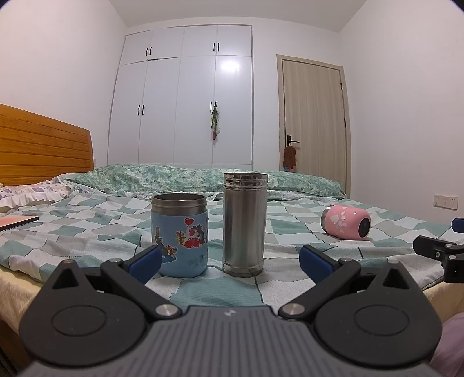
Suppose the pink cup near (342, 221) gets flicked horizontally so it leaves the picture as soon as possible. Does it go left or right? right
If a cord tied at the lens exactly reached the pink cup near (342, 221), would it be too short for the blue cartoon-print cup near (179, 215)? no
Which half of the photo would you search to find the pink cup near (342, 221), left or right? right
